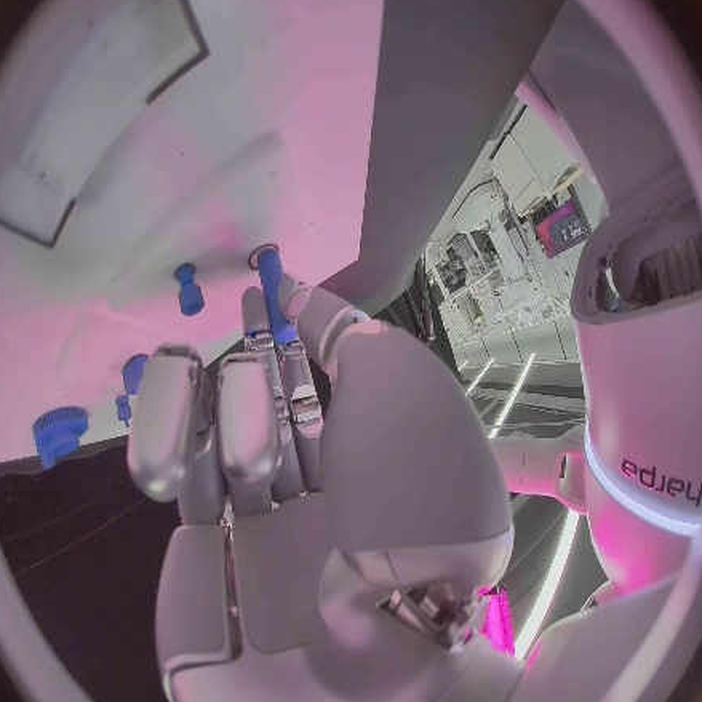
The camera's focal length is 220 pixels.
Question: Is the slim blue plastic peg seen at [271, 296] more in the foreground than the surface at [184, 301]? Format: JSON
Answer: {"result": false}

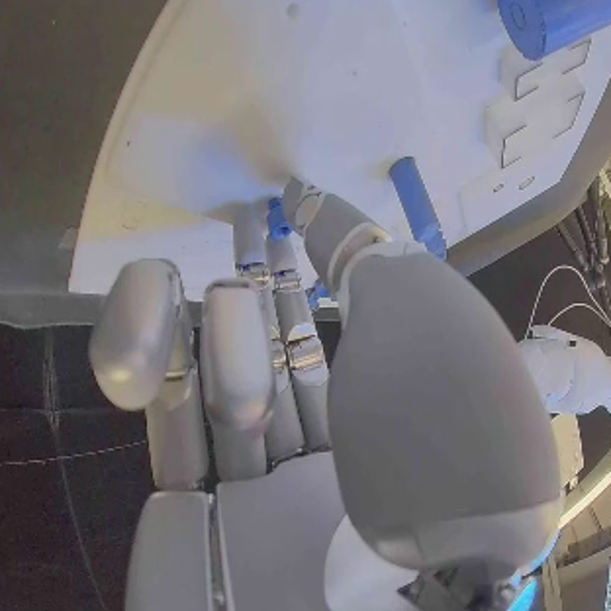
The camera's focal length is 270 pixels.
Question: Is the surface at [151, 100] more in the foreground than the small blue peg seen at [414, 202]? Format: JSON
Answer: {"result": true}

